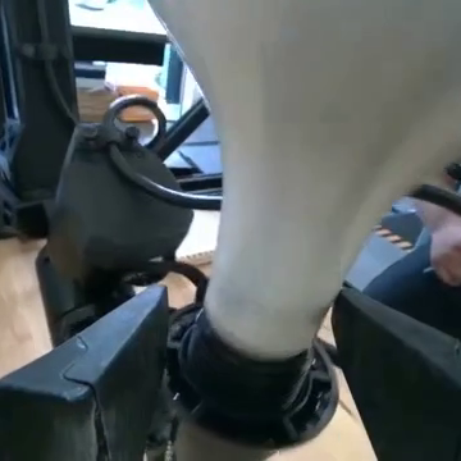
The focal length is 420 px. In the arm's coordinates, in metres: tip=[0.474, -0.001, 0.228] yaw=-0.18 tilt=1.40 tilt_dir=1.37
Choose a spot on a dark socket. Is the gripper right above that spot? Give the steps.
Dark socket: pixel (250, 383)
Going straight down, the gripper lands: below the picture
Error right in the picture: about 0.003 m
Error up in the picture: about -0.017 m, after correcting for the viewing angle (in raw pixels, the point is above the landing spot)
Picture right, in the arm's axes = (cos(yaw), sin(yaw)) = (cos(-0.18), sin(-0.18)) = (0.984, -0.179)
Picture up, in the arm's axes = (-sin(yaw), cos(yaw)) = (0.179, 0.984)
Move = error right * picture right + error up * picture up = 0.003 * (0.984, -0.179) + (-0.017) * (0.179, 0.984) = (0.000, -0.017) m
Target = tip + move = (0.474, -0.001) + (0.000, -0.017) = (0.474, -0.018) m
Length of the move = sqrt(0.000^2 + (-0.017)^2) = 0.017 m
Lined up (within 0.02 m)? 0.017 < 0.02, so yes
